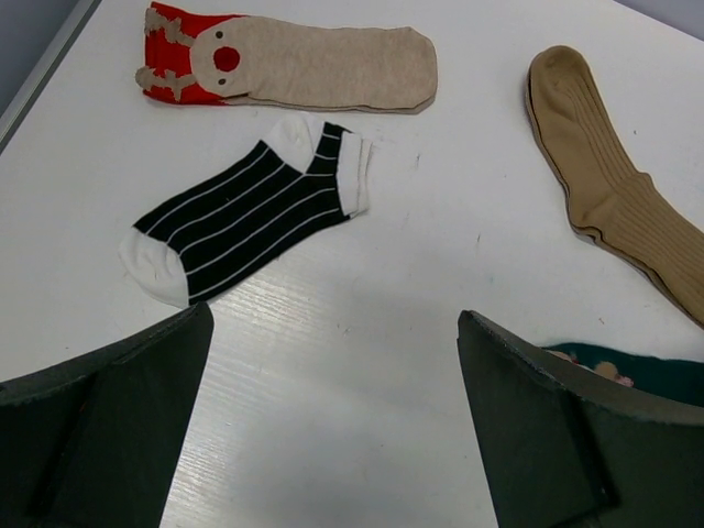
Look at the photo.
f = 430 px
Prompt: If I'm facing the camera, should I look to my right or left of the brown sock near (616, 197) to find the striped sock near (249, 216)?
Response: Right.

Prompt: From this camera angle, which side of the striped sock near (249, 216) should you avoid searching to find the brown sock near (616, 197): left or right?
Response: Left.

